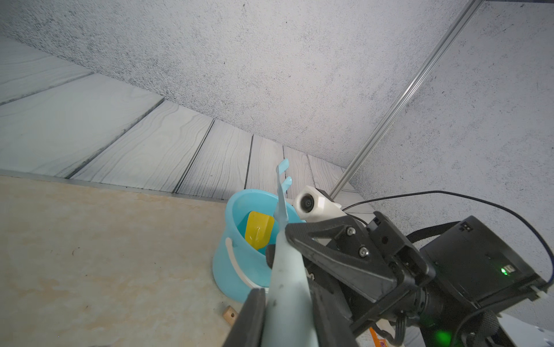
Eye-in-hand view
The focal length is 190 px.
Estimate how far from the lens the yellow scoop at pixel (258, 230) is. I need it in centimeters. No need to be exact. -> The yellow scoop at pixel (258, 230) sits about 49 cm away.
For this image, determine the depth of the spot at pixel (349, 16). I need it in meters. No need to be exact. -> I'd estimate 0.57 m.
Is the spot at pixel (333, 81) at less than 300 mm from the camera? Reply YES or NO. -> NO
